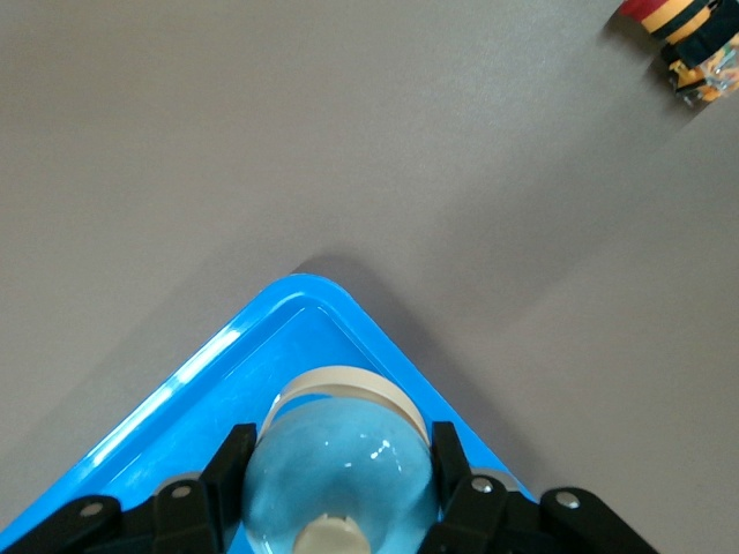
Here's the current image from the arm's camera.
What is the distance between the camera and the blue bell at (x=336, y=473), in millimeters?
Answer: 116 mm
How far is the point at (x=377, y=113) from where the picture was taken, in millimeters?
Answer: 284 mm
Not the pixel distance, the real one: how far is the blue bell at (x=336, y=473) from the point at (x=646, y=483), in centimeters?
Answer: 29 cm
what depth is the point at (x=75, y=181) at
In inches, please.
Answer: 12 in
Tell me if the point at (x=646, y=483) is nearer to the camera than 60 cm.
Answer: yes
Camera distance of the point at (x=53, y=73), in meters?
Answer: 0.29 m
